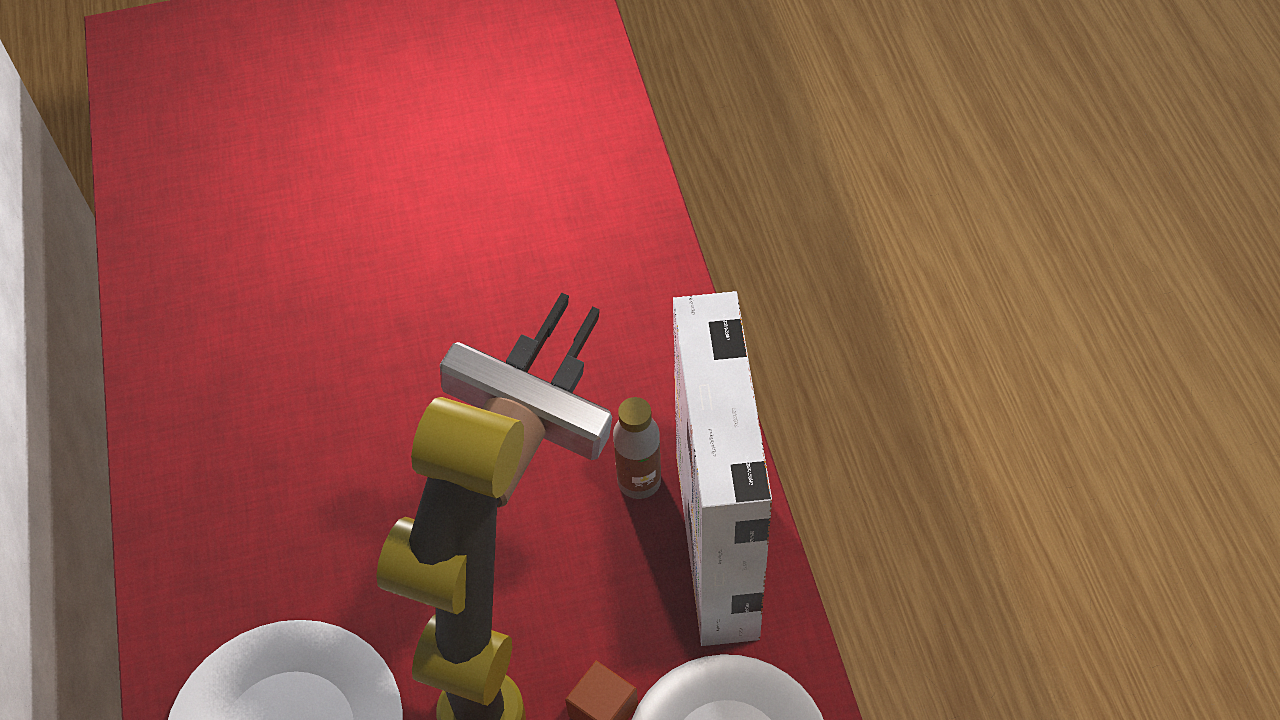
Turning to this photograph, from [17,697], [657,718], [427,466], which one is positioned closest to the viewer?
[427,466]

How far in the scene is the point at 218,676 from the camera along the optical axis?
1352 mm

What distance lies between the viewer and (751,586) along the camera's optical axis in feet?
4.166

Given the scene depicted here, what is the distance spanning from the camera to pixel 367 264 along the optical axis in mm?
1624

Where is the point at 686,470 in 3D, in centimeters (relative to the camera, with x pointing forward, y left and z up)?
(131.4, -4.1, -9.7)

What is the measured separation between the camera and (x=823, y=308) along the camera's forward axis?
2.552 meters

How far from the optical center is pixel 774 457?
7.850 ft

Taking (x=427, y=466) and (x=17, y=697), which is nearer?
(x=427, y=466)

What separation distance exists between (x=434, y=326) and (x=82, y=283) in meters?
0.686

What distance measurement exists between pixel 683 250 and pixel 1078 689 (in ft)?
3.272

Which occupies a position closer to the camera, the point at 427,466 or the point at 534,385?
the point at 427,466

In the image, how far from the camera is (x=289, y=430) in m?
1.509

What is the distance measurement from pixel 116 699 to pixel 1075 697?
1310mm

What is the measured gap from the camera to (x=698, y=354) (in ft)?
4.001

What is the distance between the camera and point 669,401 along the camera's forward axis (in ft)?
4.968

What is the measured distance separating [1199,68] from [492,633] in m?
2.154

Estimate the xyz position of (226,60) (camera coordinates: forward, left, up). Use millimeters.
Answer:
(1803, 499, 362)

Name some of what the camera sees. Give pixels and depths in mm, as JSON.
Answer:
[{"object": "bottle", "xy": [637, 449], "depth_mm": 1377}]
